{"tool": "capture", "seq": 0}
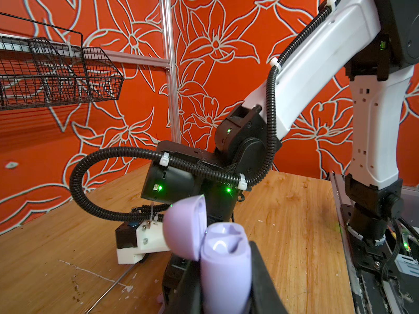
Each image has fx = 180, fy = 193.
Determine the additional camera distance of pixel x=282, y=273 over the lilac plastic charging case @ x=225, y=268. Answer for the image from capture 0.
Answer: Roughly 25.6 cm.
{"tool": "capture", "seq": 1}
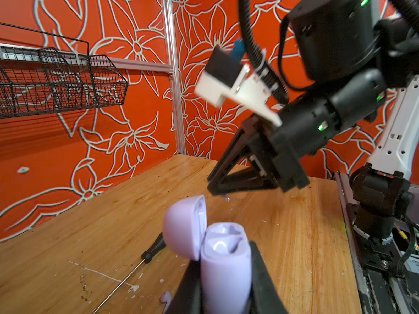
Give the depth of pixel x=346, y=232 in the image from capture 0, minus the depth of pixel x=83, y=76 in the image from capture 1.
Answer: -15.8 cm.
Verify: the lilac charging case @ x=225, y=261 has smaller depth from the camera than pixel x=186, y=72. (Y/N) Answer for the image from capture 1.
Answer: Y.
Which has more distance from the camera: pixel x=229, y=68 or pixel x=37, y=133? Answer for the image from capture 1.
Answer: Pixel x=37, y=133.
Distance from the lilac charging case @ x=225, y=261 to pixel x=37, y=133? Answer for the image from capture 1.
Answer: Roughly 64.1 cm.
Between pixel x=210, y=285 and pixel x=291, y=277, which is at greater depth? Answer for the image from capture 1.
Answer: Pixel x=291, y=277.
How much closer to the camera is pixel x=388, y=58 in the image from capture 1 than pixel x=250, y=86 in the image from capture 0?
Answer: 55.3 cm.
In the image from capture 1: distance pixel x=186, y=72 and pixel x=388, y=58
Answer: Roughly 80.8 cm.
